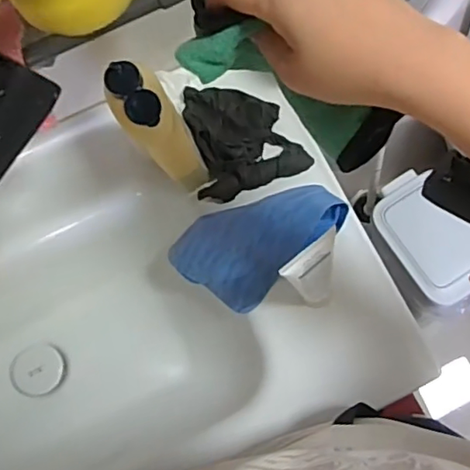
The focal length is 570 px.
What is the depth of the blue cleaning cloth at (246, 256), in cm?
64.0
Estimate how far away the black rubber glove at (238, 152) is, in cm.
66.4
